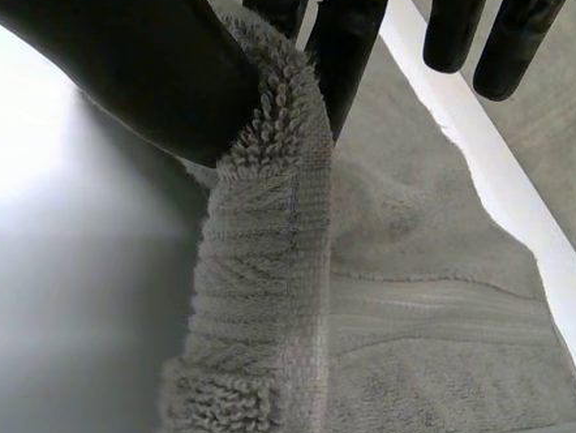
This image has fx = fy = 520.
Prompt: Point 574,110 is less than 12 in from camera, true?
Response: nope

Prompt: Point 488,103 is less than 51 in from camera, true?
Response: yep

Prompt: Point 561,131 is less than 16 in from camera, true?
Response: nope

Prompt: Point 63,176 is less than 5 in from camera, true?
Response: nope

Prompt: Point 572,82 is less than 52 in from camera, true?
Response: yep

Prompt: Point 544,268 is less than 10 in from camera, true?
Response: nope

